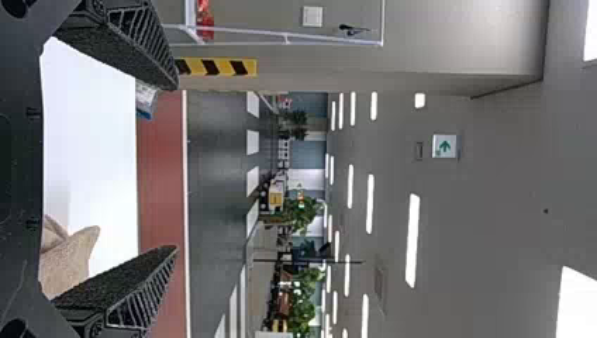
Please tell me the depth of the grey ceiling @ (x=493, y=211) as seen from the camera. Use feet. 8.2ft.
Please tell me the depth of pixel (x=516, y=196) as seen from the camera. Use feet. 7.3ft.
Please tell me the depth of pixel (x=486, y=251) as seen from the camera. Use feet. 8.4ft.
